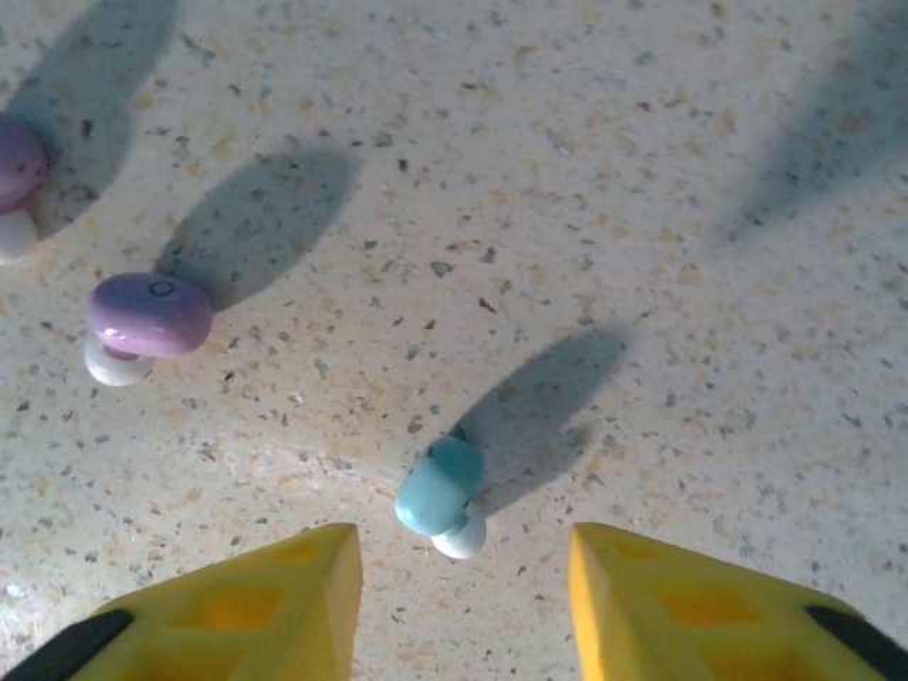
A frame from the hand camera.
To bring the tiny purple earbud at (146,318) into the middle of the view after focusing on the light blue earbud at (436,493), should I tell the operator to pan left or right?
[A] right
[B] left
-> [B]
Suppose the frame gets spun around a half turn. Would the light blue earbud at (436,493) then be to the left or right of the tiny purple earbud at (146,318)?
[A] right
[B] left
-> [B]
